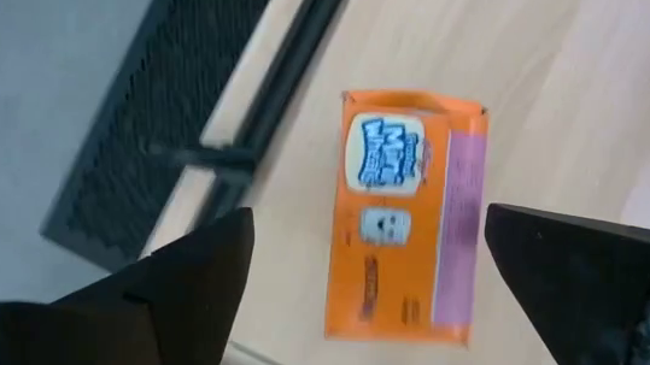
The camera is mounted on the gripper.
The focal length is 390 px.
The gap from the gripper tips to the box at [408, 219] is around 1.1 cm.
